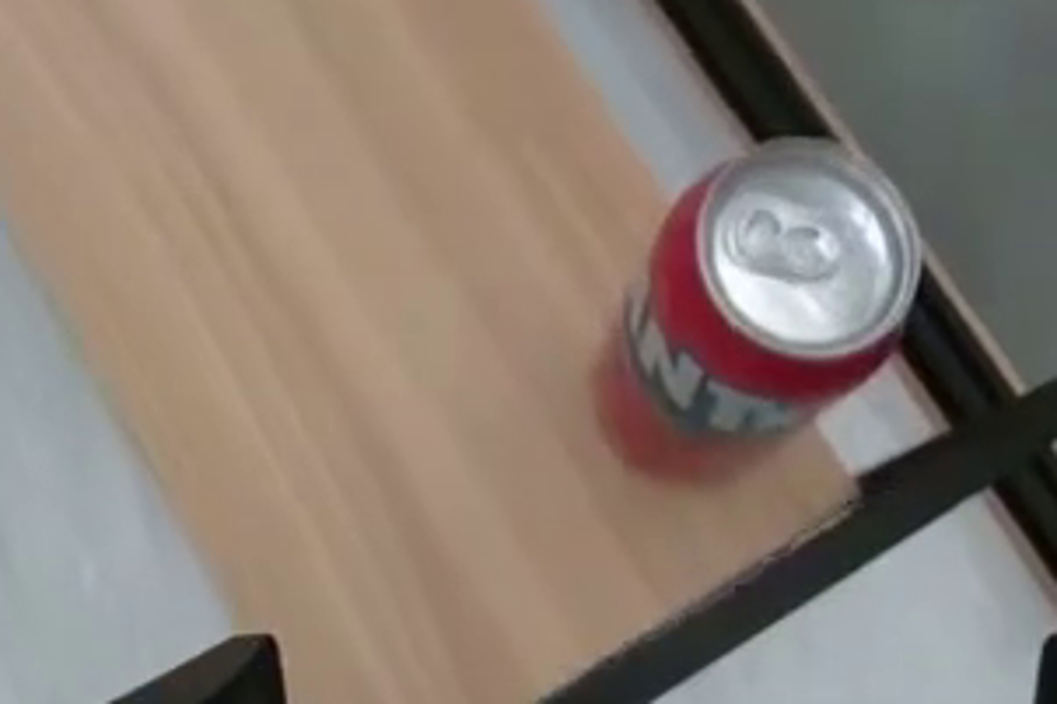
From this view, does the tall can near (764, 309) appear wider than 10cm?
Answer:
no
The tall can near (764, 309): which way does the light wooden strip near (323, 183) have to move to get there, right or left?
Answer:
right
Tell me whether the tall can near (764, 309) needs to go down or up in the image to reach the light wooden strip near (323, 183).
Answer:
up
If the tall can near (764, 309) is the reference, is the light wooden strip near (323, 183) closer to the camera or farther away?
Answer:
farther
